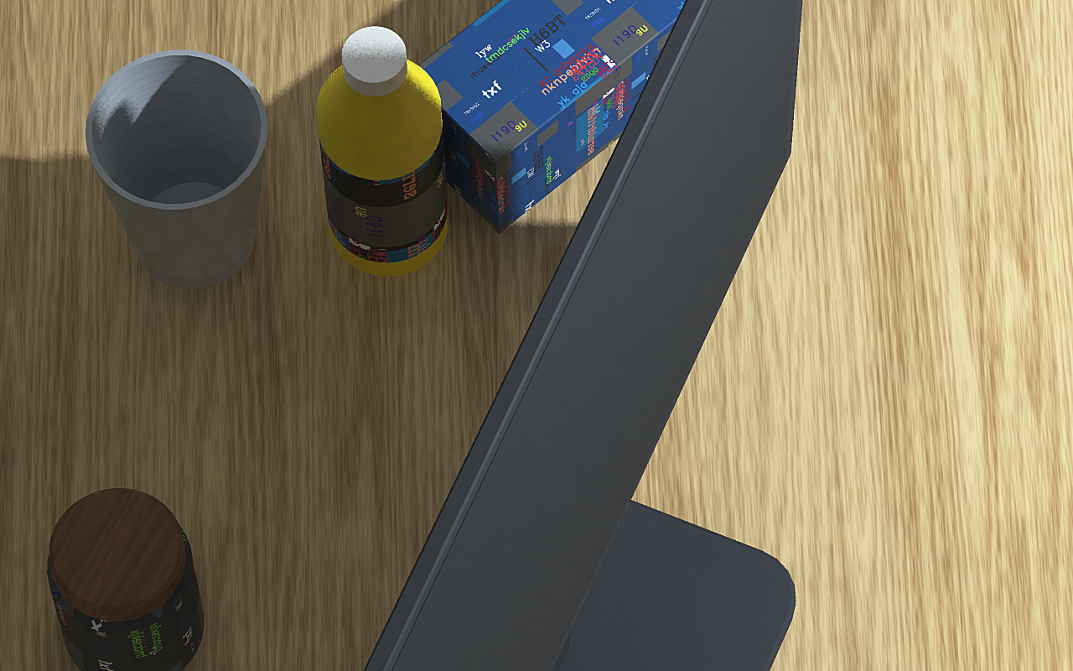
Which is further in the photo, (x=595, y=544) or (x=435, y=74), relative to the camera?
(x=435, y=74)

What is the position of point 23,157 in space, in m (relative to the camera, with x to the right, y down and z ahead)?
(-0.256, -0.089, 2.359)

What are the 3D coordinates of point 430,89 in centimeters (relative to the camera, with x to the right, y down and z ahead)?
(-5.0, -11.6, 222.9)

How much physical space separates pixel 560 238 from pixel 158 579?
0.998 feet

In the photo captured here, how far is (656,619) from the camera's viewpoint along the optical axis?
7.330 ft

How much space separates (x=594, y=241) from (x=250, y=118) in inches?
17.29

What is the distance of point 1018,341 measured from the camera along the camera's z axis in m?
2.307

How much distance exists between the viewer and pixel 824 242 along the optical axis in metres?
2.333

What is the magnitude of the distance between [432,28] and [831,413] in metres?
0.292

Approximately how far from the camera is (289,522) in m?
2.269

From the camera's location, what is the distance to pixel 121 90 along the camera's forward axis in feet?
7.424

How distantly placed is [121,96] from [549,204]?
0.226 m

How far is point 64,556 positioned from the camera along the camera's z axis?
2.158 metres

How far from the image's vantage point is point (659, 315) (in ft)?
6.788

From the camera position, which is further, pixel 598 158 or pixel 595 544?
pixel 598 158

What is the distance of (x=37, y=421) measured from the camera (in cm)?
229.5

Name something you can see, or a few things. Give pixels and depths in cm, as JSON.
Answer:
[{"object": "jar", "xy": [125, 584], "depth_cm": 215.2}, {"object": "cup", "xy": [181, 157], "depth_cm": 232.8}]
